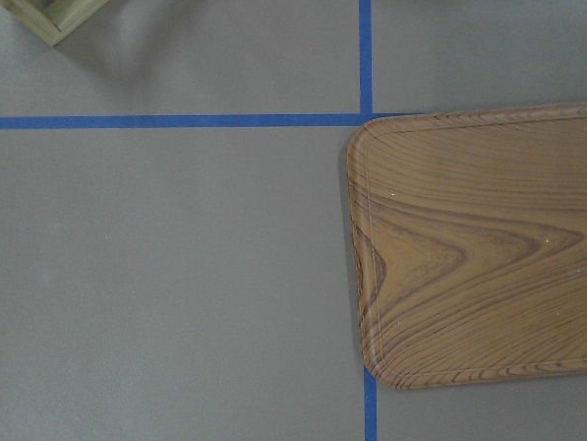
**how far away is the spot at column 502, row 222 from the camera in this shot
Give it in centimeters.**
36.1 centimeters.

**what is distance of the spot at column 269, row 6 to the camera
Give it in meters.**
0.373 meters.

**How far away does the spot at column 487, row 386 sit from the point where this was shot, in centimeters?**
37.0 centimeters.

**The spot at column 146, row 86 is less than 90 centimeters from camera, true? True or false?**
True.

